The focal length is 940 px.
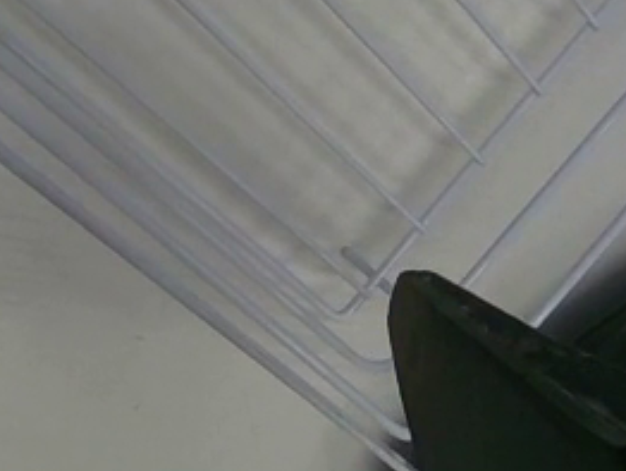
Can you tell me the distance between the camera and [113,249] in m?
0.30

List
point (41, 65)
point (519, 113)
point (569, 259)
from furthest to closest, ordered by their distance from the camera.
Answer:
point (569, 259) > point (519, 113) > point (41, 65)

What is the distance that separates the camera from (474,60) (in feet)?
1.11

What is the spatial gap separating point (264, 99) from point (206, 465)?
137 mm

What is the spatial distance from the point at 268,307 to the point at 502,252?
9.6 cm

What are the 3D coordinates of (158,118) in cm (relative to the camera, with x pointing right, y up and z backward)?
(-4.9, 3.7, -29.4)

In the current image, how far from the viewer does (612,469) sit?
0.09 meters

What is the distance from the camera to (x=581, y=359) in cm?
11.0

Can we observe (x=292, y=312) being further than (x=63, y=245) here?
Yes

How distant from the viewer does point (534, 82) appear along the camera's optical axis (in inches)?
13.68

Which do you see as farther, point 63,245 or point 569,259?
point 569,259

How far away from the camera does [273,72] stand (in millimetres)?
307

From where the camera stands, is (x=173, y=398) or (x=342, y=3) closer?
(x=342, y=3)

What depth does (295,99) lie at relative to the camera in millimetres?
313

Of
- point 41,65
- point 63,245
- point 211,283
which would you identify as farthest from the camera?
point 211,283

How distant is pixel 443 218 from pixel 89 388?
0.14 metres

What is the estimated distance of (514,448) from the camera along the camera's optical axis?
0.11 m

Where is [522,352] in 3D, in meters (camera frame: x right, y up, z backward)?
(0.023, -0.013, -0.111)

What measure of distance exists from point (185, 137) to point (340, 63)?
0.192 ft

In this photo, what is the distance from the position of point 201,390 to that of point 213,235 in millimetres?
59

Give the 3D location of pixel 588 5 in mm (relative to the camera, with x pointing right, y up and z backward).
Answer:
(98, 83, -352)

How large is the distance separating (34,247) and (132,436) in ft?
0.27

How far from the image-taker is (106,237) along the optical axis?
0.30 meters
